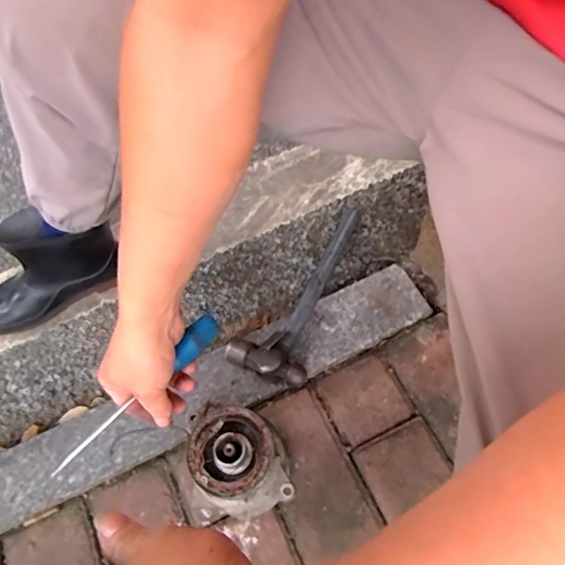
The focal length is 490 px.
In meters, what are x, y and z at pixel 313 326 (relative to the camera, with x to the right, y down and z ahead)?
(0.048, 0.067, 0.746)

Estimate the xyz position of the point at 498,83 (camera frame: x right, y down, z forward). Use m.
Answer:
(0.145, -0.134, 0.328)

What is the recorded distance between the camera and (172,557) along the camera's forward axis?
0.200m

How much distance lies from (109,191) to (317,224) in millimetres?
391

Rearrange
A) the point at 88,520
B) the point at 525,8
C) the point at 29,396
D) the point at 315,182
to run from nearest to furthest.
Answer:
the point at 525,8 < the point at 88,520 < the point at 29,396 < the point at 315,182

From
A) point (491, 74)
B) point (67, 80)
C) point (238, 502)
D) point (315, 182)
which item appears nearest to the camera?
point (491, 74)

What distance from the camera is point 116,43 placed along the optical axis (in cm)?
40.3

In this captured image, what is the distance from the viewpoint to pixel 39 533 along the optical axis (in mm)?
642

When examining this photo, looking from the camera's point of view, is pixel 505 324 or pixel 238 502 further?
pixel 238 502

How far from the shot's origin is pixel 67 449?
67.4 centimetres

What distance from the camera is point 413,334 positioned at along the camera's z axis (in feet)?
2.424

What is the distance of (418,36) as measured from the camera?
0.354 metres

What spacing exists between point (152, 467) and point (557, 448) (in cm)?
61.4

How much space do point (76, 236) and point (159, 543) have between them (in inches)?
21.93

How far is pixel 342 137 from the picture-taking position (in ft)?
1.500

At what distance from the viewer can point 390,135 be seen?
424 millimetres

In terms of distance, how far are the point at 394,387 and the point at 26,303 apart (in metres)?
0.574

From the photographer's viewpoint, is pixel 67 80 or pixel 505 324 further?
pixel 67 80

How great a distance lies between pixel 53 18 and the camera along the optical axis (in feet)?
1.254

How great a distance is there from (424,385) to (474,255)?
0.429 metres

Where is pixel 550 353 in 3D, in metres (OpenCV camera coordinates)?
(0.144, 0.038, 0.262)

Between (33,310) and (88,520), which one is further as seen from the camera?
(33,310)

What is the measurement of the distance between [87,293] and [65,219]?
0.655ft
